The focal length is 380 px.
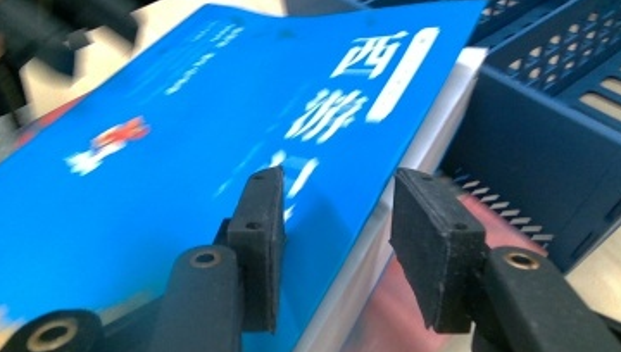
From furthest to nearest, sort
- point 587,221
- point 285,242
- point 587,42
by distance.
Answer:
point 587,42, point 587,221, point 285,242

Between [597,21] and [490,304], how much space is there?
250 mm

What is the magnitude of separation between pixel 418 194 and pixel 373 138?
32 mm

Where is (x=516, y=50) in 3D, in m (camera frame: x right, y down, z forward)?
(0.109, -0.066, 0.198)

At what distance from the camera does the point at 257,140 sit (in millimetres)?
128

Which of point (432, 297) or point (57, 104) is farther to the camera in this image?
point (57, 104)

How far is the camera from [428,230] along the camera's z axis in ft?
0.239

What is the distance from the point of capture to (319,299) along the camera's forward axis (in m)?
0.083

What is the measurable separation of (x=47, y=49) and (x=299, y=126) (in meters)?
0.127

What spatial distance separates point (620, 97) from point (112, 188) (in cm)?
32.2

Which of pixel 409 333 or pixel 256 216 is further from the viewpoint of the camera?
pixel 409 333

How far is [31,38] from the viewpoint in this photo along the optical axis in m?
0.164

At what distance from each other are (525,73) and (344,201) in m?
0.183

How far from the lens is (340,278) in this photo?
0.094 metres

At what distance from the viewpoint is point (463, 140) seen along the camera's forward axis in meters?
0.206

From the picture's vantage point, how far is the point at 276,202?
0.250ft

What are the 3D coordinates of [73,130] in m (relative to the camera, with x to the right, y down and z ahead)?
(-0.108, -0.021, 0.169)

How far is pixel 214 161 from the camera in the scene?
127 mm

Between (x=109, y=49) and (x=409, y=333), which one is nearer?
(x=409, y=333)

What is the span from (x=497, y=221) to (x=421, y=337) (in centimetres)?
5.5

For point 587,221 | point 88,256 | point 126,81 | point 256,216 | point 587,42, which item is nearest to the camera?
point 256,216

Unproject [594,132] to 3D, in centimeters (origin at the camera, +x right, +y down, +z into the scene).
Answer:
(10.5, -1.6, 13.9)

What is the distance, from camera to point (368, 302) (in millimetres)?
136
